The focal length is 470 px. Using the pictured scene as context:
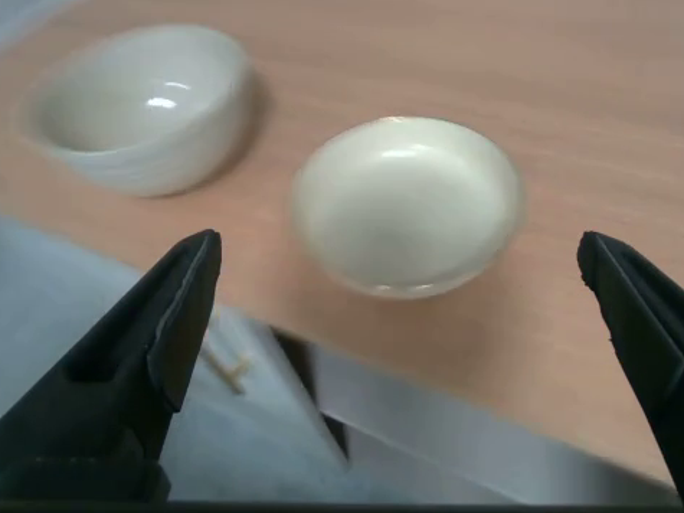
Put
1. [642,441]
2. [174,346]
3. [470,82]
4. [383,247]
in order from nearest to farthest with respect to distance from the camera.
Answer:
[174,346] → [642,441] → [383,247] → [470,82]

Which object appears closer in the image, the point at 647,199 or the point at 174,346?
the point at 174,346

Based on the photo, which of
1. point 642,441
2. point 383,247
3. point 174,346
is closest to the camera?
point 174,346

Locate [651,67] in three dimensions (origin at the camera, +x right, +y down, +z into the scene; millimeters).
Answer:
(266, -163, 388)

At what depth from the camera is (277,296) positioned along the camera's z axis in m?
0.28

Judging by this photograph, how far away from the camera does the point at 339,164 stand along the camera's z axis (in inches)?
12.34

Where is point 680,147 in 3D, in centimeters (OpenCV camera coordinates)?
(24.1, -7.8, 32.1)

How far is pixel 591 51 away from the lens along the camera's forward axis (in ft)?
1.35

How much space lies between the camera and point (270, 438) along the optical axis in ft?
3.28

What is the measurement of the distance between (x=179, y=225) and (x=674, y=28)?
47.8 centimetres

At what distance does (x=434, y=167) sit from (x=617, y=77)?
0.20 meters

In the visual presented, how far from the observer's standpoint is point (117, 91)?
1.162ft

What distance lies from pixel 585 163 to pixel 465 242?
4.54 inches

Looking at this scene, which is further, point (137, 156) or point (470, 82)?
point (470, 82)

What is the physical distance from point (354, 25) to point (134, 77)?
0.23m

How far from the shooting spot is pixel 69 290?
1.722ft

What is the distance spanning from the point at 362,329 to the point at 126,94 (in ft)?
0.84

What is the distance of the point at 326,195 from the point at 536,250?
13.6 cm

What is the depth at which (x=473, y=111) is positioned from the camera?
1.212 feet

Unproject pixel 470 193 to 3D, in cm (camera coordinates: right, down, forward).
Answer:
(8.5, -4.1, 30.9)

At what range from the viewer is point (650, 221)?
28.3 cm

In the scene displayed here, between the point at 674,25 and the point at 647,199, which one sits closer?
the point at 647,199

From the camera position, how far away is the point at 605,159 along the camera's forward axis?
32.1 cm
